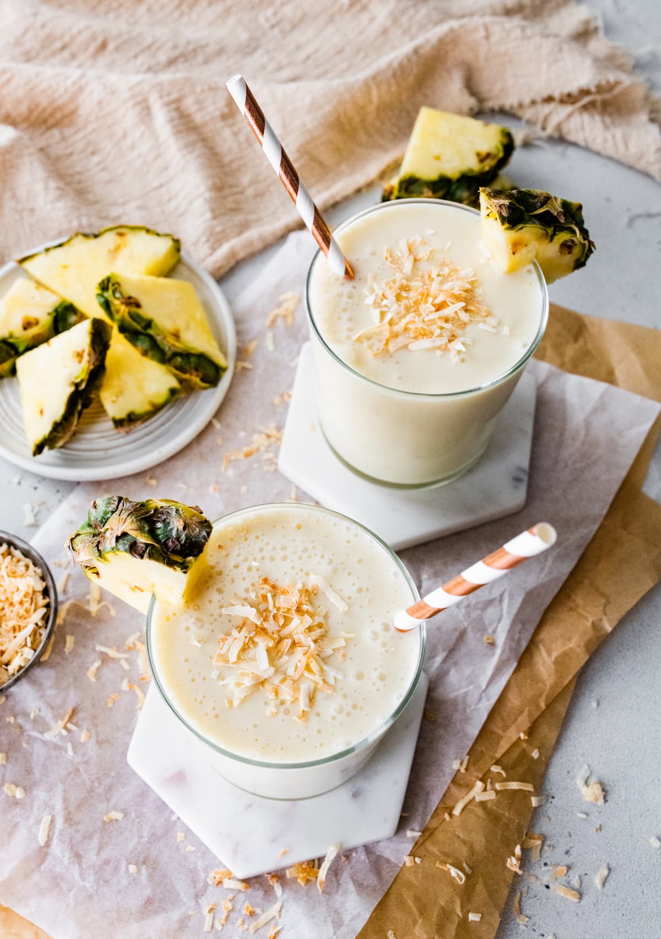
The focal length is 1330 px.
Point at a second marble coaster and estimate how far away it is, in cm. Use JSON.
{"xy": [410, 504], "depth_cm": 51.7}
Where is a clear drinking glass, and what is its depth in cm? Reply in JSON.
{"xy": [307, 770], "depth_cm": 42.7}
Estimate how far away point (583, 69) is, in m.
0.608
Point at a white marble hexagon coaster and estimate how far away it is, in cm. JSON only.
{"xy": [273, 820], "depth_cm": 47.3}
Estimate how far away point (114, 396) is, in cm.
53.9
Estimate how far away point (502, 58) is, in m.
0.616
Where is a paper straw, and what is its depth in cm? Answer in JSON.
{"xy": [287, 174], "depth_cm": 44.3}
